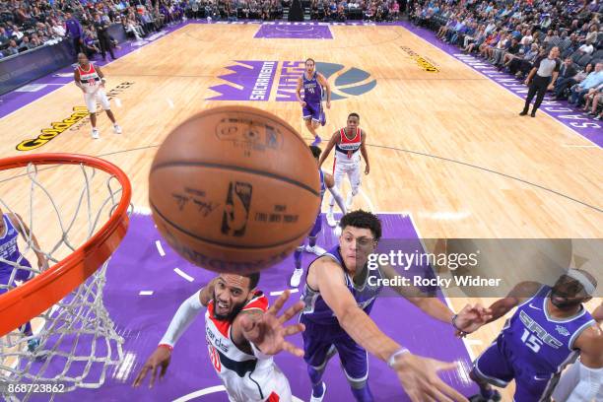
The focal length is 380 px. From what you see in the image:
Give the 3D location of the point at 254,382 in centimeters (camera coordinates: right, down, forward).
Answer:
(-27, 106, 224)

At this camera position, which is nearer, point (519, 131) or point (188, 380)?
point (188, 380)

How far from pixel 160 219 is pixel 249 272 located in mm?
435

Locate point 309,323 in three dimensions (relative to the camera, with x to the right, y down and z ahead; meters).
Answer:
(0.06, 0.85, 2.66)

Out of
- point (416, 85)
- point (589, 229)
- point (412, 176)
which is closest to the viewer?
point (589, 229)

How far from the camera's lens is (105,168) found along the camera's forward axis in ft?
9.36

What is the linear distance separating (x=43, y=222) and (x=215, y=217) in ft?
15.4

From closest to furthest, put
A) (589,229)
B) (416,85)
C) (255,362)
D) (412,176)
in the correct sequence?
(255,362) < (589,229) < (412,176) < (416,85)

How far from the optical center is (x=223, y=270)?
1605mm

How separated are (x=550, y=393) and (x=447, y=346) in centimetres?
107

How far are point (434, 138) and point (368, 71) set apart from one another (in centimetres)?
566

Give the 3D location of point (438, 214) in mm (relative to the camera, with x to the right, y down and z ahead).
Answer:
(1923, 186, 5359)

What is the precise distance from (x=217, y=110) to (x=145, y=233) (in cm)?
370

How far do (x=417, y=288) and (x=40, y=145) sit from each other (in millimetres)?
7082

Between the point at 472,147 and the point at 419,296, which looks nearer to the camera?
the point at 419,296

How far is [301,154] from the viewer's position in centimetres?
167

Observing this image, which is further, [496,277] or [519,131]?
[519,131]

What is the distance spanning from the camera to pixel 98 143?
7.28 meters

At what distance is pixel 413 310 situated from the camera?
3.86m

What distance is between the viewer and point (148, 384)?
313 centimetres

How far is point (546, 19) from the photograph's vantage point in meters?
13.6

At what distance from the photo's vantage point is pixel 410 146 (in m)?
7.48

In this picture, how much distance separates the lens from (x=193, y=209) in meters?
1.46
